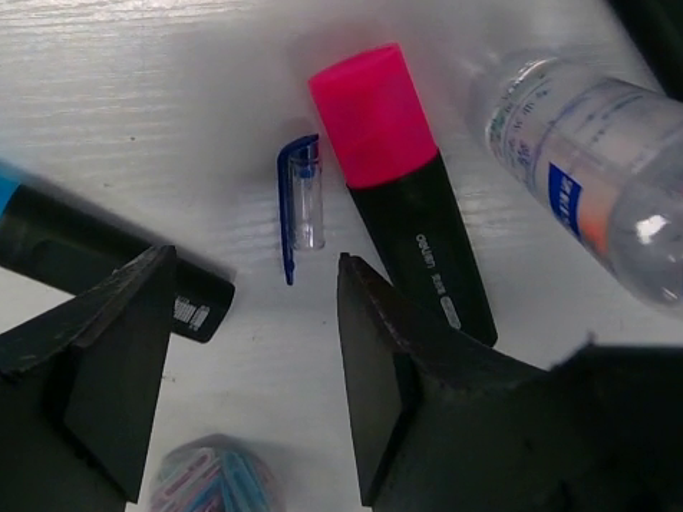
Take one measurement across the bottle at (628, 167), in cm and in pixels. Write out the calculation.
Physical size ~ 3.2 cm
Opposite edges: (590, 251), (662, 95)
Size in the image = sqrt((662 - 590)**2 + (251 - 95)**2) = 172 px
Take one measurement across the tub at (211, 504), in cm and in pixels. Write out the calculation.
Physical size ~ 4.7 cm
Opposite edges: (151, 489), (276, 489)
Size in the image = 276 - 151 = 125 px
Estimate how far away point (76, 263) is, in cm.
16.8
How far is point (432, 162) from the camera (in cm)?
15.3
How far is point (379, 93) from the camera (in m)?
0.144
